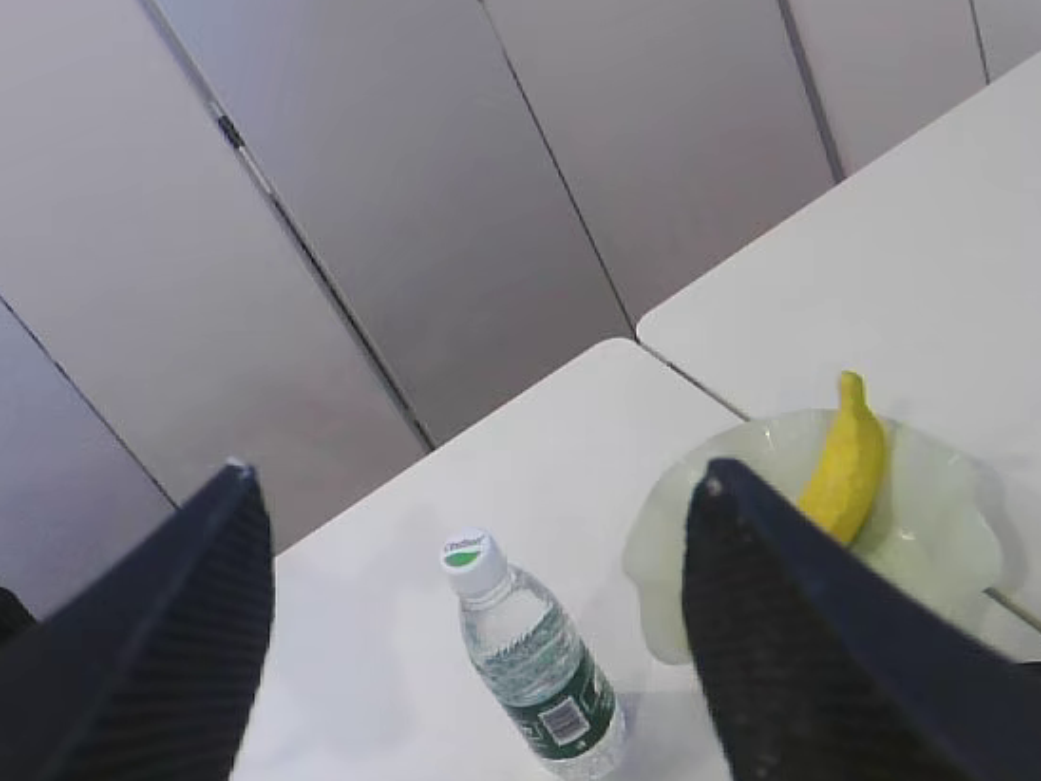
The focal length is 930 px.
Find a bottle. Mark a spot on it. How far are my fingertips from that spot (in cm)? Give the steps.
Where the fingertips would meet: at (470, 486), depth ≈ 12.1 cm
Bottle: at (536, 656), depth ≈ 52.1 cm
Ahead = object depth − fingertip depth = 52.1 − 12.1 = 40.0 cm
Right of the fingertips ≈ 3.3 cm
Down from the fingertips ≈ 17.8 cm
Straight-line distance = √(ahead² + right² + down²) = √(40.0² + 3.3² + 17.8²) = 43.9 cm
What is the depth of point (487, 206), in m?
1.422
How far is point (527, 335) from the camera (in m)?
1.519
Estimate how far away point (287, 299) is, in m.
1.331
